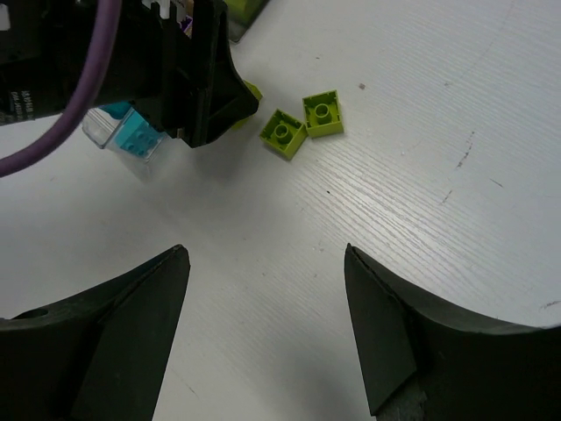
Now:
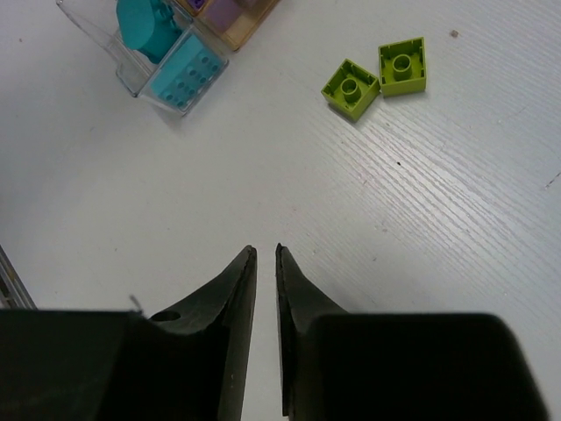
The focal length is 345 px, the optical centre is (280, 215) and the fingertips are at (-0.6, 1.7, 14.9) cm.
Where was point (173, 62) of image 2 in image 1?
[134, 117]
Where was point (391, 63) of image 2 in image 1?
[313, 111]
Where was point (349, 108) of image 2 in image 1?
[283, 148]
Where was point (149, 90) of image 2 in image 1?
[113, 142]
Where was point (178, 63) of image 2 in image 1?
[138, 118]
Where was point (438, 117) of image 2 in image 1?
[356, 151]
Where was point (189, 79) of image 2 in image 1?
[149, 130]
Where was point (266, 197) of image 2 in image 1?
[219, 230]
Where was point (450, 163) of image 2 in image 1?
[368, 189]
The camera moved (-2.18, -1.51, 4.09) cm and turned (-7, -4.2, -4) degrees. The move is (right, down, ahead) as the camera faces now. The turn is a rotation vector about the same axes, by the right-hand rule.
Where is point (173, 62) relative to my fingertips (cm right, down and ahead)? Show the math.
Same point in image 1: (134, 117)
Lens distortion: small
Without the rotation = (134, 117) rotated by (7, 4.2, 4) degrees = (166, 64)
Parallax in x = 166 - 173 = -7 px, too small to triangulate
Depth by eye ~ 30.6 cm
Right of the camera ~ -9.6 cm
Down from the camera ~ -13.7 cm
From the fingertips = (right, down, depth) - fingertips = (-9.6, -13.7, 30.6) - (-0.6, 1.7, 14.9) = (-9.0, -15.4, 15.7) cm
Is that point where the fingertips would close? no
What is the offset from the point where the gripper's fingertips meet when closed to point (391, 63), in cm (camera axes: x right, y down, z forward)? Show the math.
Same point in image 1: (313, 111)
Lens distortion: small
Without the rotation = (313, 111) rotated by (7, 4.2, 4) degrees = (350, 65)
Parallax in x = 350 - 391 = -41 px
Pixels from centre = 350 - 280 = 70 px
Depth = (focal length * move right - pixels from centre * move ahead) / parallax = (345 * (-2.18) - 70 * 4.09) / (-41) = (-752.1 - 286.3) / (-41) = -1038.4 / (-41) = 25.3 cm
Right of the camera = (x - centre x) * depth / focal length = (391 - 280) * 25.3 / 345 = 8.1 cm
Down from the camera = (y - centre y) * depth / focal length = (63 - 215) * 25.3 / 345 = -11.1 cm
From the fingertips = (right, down, depth) - fingertips = (8.1, -11.1, 25.3) - (-0.6, 1.7, 14.9) = (8.7, -12.8, 10.4) cm
Is that point where the fingertips would close? no
